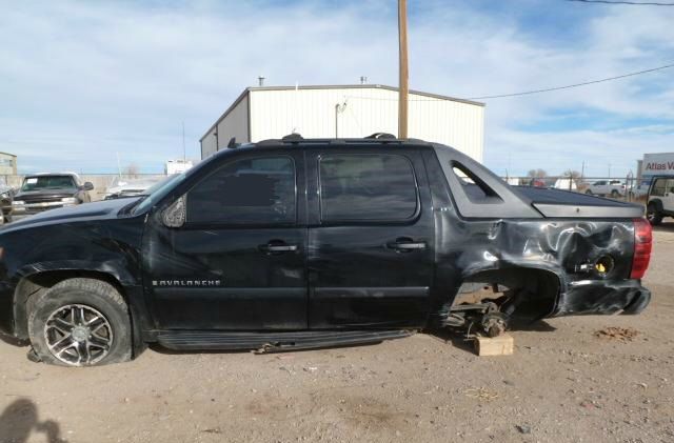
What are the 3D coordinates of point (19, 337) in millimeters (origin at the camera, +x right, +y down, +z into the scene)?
(-2505, 914, 3836)

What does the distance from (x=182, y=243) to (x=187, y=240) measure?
0.15 feet

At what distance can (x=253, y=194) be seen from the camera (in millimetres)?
3699

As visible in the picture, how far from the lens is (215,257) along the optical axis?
141 inches

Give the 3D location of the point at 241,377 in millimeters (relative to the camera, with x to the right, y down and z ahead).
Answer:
(-732, 1197, 3734)

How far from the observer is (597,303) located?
394 centimetres

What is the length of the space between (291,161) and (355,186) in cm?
53

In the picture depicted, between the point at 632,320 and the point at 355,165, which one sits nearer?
the point at 355,165

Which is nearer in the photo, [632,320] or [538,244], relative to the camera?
[538,244]

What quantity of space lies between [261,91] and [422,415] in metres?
25.2

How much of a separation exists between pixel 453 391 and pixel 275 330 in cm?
140

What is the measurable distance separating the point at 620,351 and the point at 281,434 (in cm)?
313

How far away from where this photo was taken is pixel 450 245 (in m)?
3.69

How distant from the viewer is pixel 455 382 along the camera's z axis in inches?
144

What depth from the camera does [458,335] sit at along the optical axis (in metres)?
4.61

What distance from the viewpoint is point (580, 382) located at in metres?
3.68

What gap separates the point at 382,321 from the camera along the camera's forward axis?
3803mm

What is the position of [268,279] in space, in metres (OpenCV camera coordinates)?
(-0.51, 0.43, 3.62)

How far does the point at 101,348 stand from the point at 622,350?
4397 mm

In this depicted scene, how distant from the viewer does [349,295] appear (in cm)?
367
